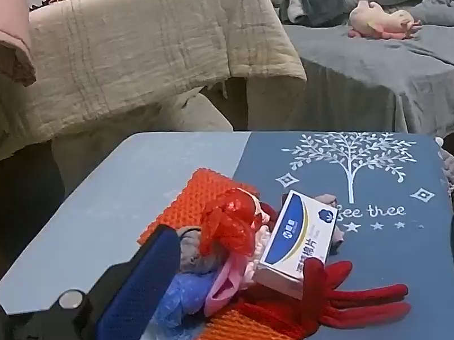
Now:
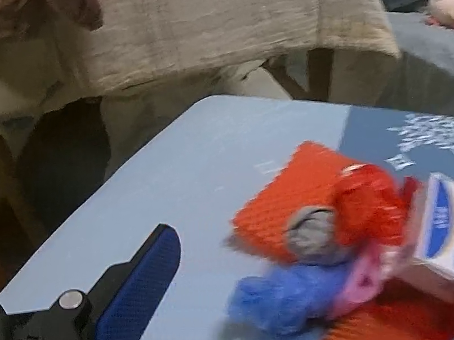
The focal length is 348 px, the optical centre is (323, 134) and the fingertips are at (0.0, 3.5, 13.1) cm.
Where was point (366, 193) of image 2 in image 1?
[217, 214]
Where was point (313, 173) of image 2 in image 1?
[203, 196]
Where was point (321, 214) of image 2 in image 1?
[193, 232]
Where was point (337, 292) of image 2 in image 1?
[207, 293]
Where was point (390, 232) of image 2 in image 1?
[237, 243]
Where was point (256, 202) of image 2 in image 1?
[155, 225]
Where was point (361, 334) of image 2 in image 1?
[231, 327]
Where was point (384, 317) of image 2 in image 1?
[249, 313]
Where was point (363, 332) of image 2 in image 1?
[232, 325]
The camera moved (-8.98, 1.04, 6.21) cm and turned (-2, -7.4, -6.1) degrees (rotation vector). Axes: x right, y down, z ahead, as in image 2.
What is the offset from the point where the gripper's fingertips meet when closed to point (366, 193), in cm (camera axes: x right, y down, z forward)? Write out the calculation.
Same point in image 1: (217, 214)
Lens distortion: too large to triangulate
Depth ≈ 24.7 cm
Right of the camera ≈ 3.2 cm
Down from the camera ≈ 4.3 cm
From the fingertips = (right, down, depth) − fingertips = (3.2, 4.3, 24.7) − (0.0, 3.5, 13.1) = (3.2, 0.8, 11.6) cm
Would closing now pinch that exact spot? no
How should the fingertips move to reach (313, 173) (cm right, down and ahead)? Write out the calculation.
Same point in image 1: (203, 196)
Lens distortion: too large to triangulate
Depth ≈ 38.0 cm
Right of the camera = (x − centre x) × depth / focal length = (313 − 323) × 38.0 / 348 = -1.1 cm
Down from the camera = (y − centre y) × depth / focal length = (173 − 134) × 38.0 / 348 = 4.3 cm
From the fingertips = (right, down, depth) − fingertips = (-1.1, 4.3, 38.0) − (0.0, 3.5, 13.1) = (-1.1, 0.8, 24.9) cm
Would closing now pinch that exact spot? no
